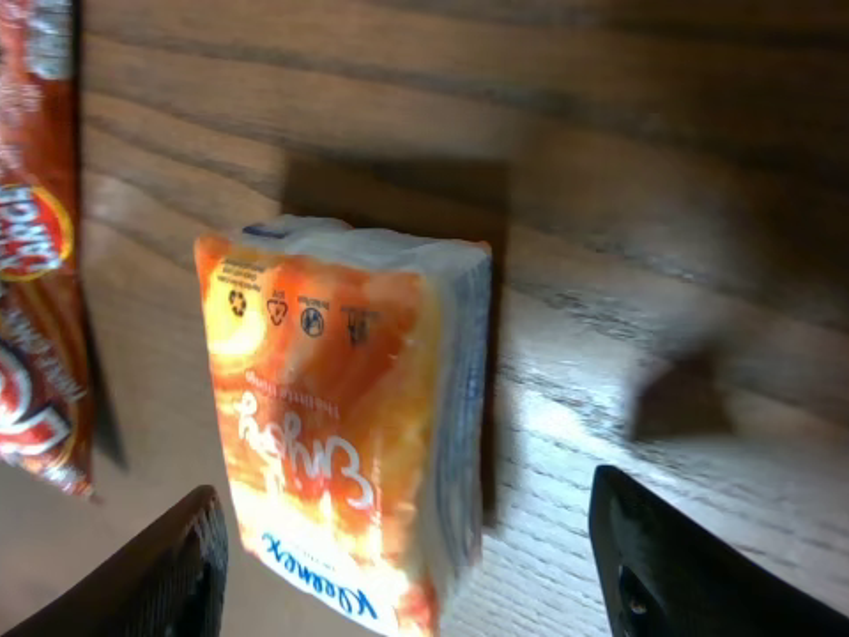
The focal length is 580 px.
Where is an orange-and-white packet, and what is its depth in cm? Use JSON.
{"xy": [345, 308], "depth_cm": 9.0}
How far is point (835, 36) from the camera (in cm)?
6.9
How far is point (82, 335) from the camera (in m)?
0.176
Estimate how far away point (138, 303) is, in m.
0.161
